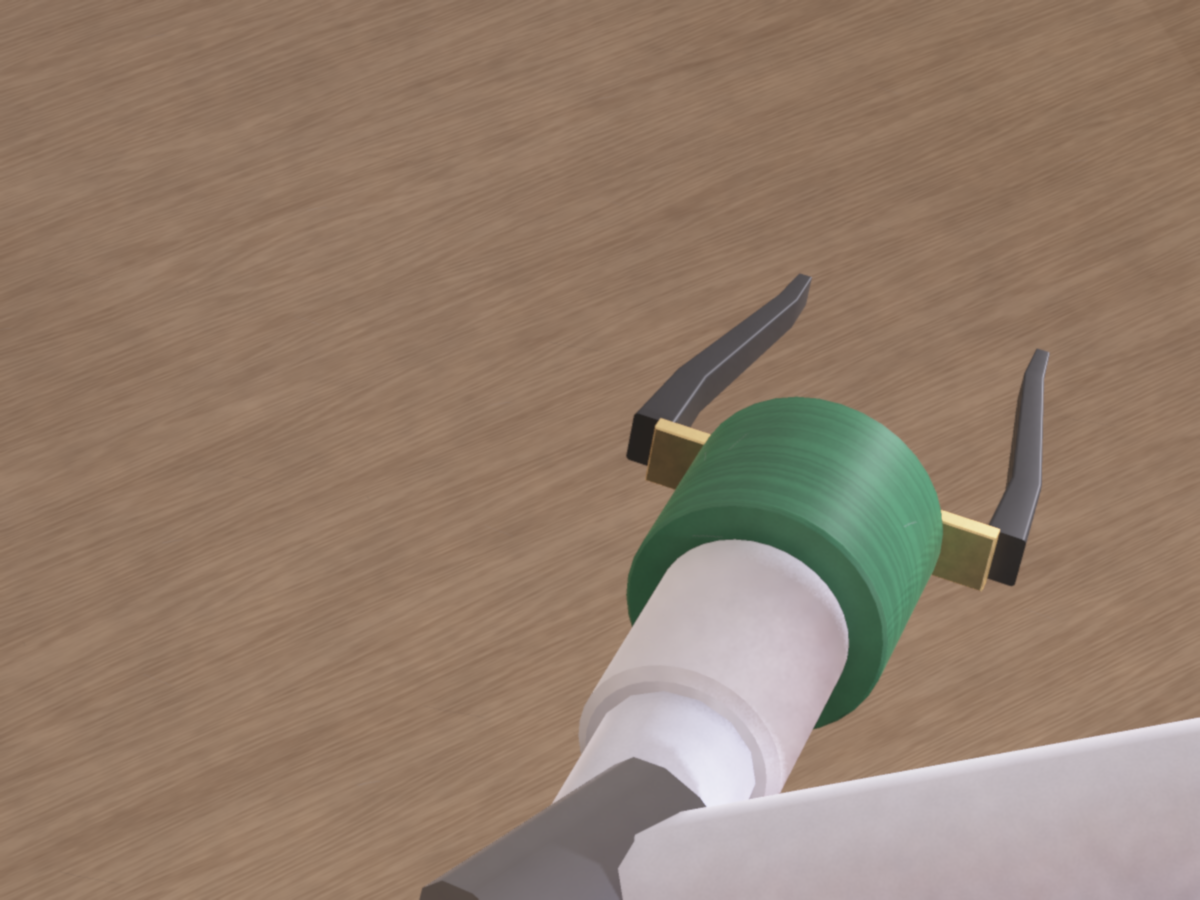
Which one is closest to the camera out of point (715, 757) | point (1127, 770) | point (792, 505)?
point (1127, 770)

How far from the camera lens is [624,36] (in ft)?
10.747

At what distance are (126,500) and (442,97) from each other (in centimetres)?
58.2

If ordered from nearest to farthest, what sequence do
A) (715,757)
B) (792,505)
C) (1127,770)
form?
1. (1127,770)
2. (715,757)
3. (792,505)

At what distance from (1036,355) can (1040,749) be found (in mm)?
304

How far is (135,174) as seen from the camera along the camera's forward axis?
3.116m

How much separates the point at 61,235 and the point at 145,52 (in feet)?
0.889

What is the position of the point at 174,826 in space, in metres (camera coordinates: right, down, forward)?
(-0.307, 0.271, 2.556)

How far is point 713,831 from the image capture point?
0.856m

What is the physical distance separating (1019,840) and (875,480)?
0.198m

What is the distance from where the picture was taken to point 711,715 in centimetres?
92.3

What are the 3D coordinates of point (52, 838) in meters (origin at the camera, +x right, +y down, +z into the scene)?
(-0.393, 0.279, 2.546)

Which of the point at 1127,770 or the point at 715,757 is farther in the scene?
the point at 715,757

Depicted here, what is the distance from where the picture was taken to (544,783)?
8.498ft

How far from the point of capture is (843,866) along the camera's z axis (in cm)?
83.7

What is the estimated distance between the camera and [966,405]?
2.902m

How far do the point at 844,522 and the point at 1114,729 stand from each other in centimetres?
169.6

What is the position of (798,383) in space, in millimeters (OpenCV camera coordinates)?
(163, -55, 2920)

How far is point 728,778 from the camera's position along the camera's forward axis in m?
0.915

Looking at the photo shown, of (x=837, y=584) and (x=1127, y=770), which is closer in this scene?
(x=1127, y=770)

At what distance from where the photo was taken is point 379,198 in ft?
10.152
